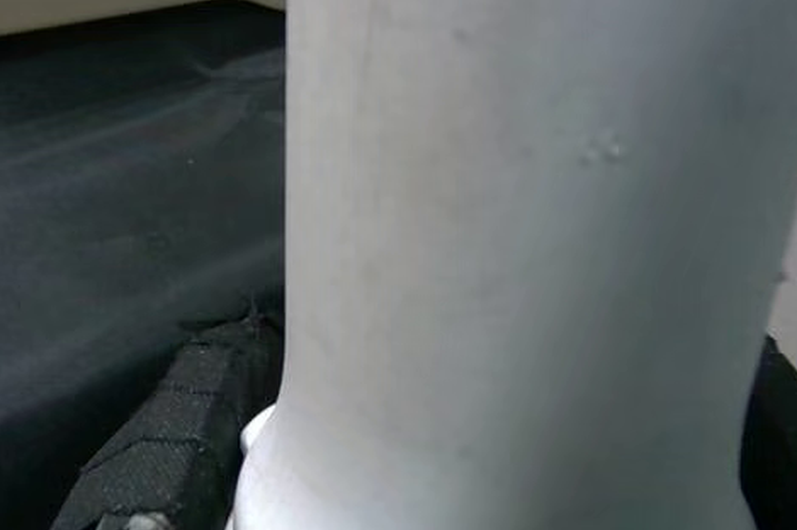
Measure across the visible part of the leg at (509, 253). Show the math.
Real size ≈ 4.2 cm
Endpoints: (286, 231), (780, 280)
Size in pixels = √((780 - 286)² + (280 - 231)²) = 496 px
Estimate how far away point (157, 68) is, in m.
0.243
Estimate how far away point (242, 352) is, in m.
0.081
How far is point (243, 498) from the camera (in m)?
0.067
